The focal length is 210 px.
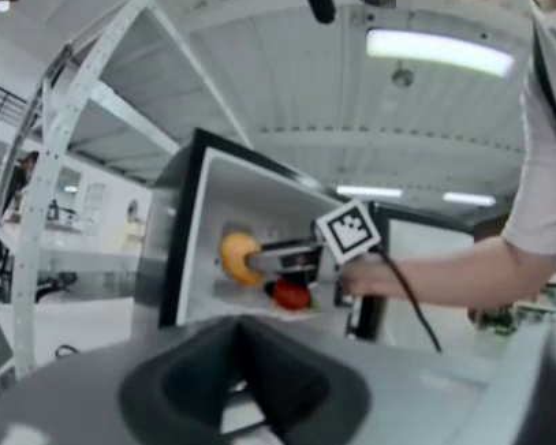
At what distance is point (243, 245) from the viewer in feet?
1.040

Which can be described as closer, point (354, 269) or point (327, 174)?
point (354, 269)

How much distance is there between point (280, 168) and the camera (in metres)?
0.320

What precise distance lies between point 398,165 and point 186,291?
162.96 inches

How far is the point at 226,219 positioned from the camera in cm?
47.6

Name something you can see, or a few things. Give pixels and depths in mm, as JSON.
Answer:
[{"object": "red fruit", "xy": [291, 295], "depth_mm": 419}]

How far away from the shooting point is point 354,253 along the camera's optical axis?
0.899 feet

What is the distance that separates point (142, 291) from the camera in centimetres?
30.6

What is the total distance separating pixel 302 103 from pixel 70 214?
4.943 meters

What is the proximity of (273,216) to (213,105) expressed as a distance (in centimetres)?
79.2

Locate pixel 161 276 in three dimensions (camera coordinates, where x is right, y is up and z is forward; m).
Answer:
(-0.129, -0.063, 0.205)

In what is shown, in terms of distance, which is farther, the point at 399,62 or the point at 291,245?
the point at 399,62

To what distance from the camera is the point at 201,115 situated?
1.045 metres

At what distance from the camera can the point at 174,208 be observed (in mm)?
218

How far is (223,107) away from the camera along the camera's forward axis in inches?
38.63

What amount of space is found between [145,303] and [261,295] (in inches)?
12.35

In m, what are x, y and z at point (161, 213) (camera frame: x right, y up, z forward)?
(-0.175, 0.013, 0.280)
